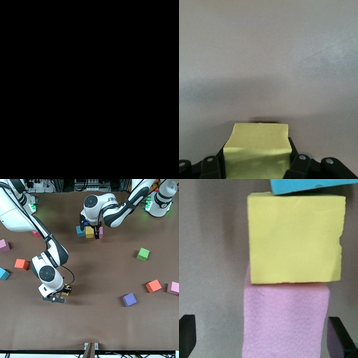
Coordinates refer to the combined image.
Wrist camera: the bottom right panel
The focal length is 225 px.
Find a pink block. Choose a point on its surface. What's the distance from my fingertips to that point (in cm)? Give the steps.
Where the fingertips would meet: pixel (262, 328), depth: about 16.4 cm
Pink block: pixel (285, 322), depth: about 16.1 cm
Forward = object depth - fingertip depth = 16.1 - 16.4 = -0.3 cm
Right of the fingertips: about 1.7 cm
Down from the fingertips: about -0.6 cm
Total distance = sqrt(forward^2 + right^2 + down^2) = sqrt((-0.3)^2 + 1.7^2 + (-0.6)^2) = 1.8 cm
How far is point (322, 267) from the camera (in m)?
0.155
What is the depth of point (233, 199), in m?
0.193
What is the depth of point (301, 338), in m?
0.164
